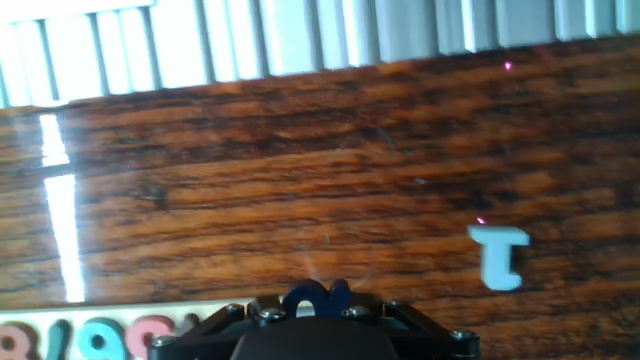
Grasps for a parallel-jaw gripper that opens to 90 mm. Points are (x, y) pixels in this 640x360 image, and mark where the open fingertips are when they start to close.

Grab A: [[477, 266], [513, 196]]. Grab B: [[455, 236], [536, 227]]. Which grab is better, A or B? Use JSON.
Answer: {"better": "B", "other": "finger_hits_object"}

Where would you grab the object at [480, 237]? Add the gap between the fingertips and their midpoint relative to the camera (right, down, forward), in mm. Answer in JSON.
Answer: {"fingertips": [[452, 280], [549, 224]], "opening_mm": 77, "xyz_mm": [125, 55, 321]}

